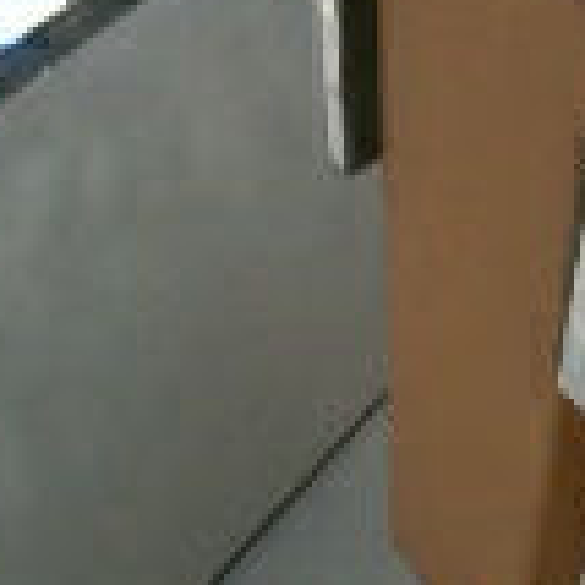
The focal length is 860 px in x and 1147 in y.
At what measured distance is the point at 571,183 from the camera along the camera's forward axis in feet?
0.393

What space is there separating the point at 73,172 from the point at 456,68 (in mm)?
338

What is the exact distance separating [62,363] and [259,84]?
6.06 inches

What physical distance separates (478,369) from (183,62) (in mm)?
336

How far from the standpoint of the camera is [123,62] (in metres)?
0.458

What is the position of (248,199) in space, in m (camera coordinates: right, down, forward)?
(-0.022, -0.037, 0.480)

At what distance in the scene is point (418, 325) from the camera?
0.175 metres

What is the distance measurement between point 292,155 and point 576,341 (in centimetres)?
37.3

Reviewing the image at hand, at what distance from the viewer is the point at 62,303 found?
0.439 meters

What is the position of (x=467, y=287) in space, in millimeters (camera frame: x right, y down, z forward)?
(32, -1, 155)

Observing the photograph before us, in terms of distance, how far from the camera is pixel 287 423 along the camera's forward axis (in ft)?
1.587

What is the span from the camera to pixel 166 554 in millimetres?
452

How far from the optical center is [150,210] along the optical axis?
1.506ft

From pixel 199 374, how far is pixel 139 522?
6.5cm

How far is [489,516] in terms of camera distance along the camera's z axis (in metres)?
0.184

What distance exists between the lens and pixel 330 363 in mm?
496

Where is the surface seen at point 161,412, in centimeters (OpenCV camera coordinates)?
(-6.6, 4.7, 45.5)

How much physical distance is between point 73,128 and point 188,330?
0.303 ft
